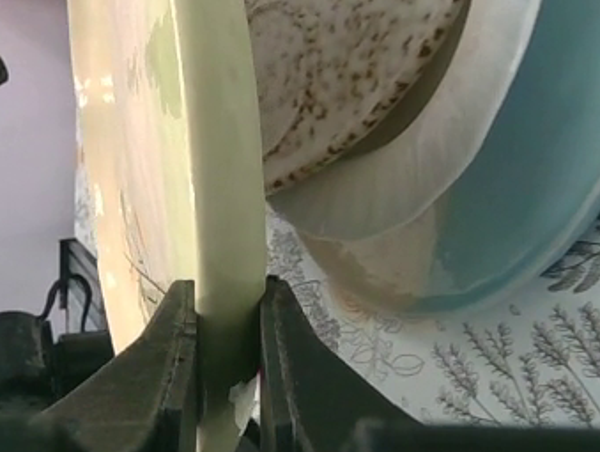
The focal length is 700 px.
- point (314,130) camera distance: 25 centimeters
- viewer distance to point (195,362): 10 centimeters
- point (416,413) camera distance: 28 centimeters
- farthest of point (36,350) and point (30,264): point (30,264)
